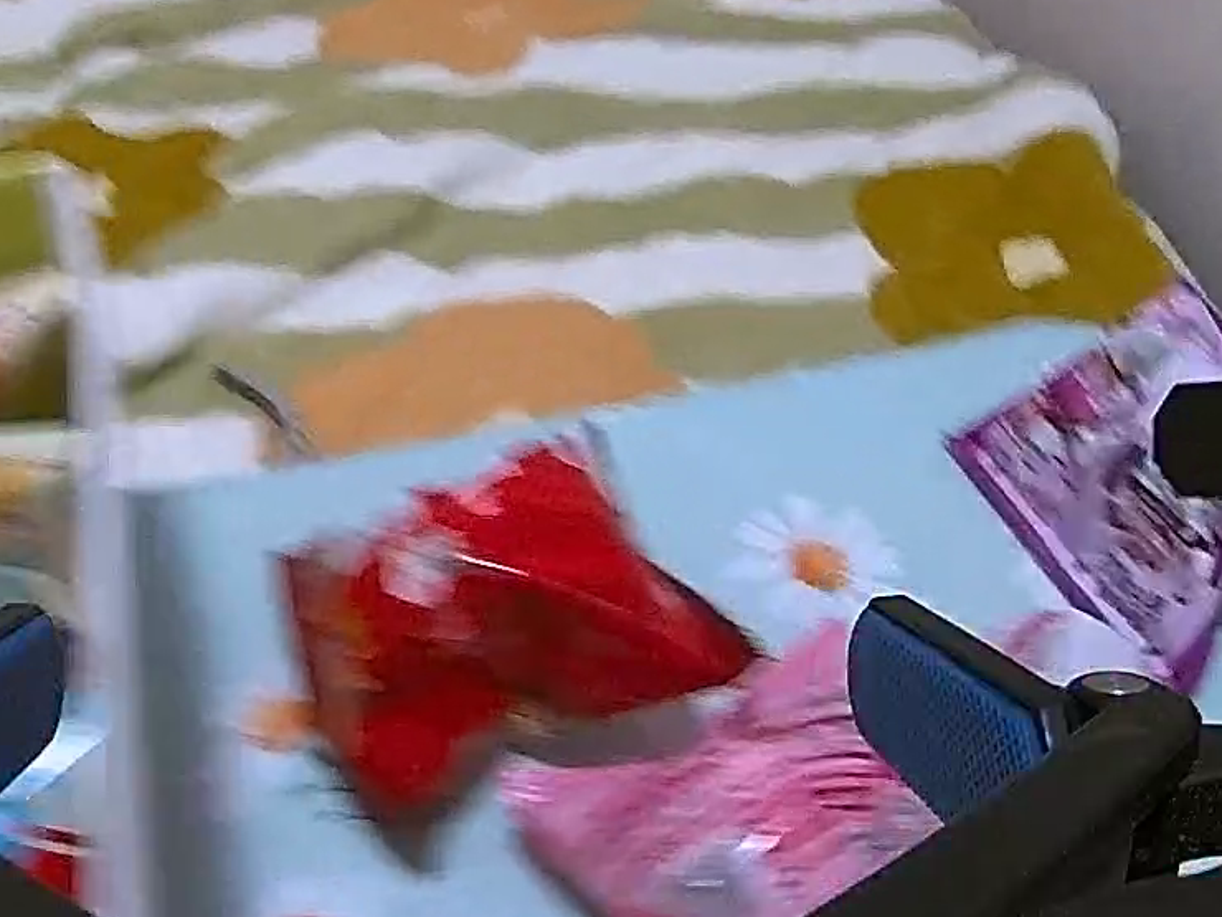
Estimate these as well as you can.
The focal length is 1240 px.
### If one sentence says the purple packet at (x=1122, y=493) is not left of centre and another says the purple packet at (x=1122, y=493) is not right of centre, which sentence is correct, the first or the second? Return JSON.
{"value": "the first"}

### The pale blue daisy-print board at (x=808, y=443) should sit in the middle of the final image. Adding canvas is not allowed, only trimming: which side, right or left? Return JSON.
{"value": "left"}

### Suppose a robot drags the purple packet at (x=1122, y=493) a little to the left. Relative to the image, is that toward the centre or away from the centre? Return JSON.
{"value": "toward the centre"}

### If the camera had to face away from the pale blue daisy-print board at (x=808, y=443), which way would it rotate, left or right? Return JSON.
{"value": "left"}

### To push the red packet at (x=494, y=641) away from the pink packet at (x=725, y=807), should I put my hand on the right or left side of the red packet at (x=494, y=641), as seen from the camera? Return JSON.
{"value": "right"}

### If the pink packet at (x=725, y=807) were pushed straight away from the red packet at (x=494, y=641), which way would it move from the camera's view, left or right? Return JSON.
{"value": "right"}

